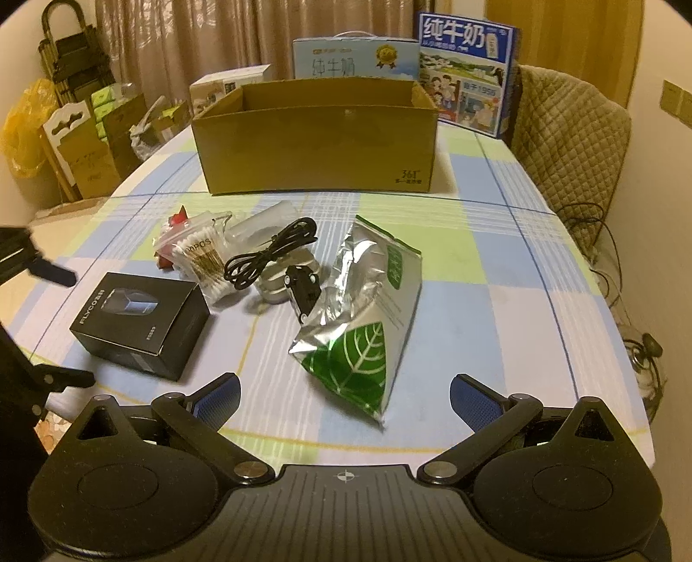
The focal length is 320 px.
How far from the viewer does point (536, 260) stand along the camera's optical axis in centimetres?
34.2

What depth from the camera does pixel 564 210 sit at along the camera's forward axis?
77.1 cm

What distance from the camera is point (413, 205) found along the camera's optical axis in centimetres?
41.7

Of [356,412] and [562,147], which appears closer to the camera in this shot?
[356,412]

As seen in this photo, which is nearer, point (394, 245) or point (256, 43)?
point (394, 245)

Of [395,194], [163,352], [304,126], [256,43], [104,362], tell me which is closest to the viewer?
[163,352]

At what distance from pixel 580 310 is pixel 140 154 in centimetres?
141.9

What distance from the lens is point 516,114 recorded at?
0.623 m

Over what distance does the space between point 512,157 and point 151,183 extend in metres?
0.706

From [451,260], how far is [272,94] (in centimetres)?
45.1

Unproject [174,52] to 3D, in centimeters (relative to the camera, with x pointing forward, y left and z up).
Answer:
(116.4, 91.4, 131.7)

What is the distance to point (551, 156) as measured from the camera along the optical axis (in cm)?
67.2

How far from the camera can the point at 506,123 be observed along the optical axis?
604 mm

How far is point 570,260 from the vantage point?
34.4cm

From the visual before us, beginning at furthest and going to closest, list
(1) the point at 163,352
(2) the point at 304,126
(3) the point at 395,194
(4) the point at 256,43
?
(4) the point at 256,43, (3) the point at 395,194, (2) the point at 304,126, (1) the point at 163,352

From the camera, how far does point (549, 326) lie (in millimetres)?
276

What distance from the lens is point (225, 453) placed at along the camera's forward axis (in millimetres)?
62

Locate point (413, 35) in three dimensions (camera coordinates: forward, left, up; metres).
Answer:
(1.076, -0.307, 1.195)

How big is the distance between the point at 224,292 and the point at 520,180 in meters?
0.505

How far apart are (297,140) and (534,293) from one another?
1.114ft

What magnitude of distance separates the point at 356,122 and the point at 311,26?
1330 millimetres

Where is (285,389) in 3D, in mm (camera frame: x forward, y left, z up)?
(243, 47, -70)

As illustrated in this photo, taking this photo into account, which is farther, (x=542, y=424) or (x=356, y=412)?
(x=356, y=412)
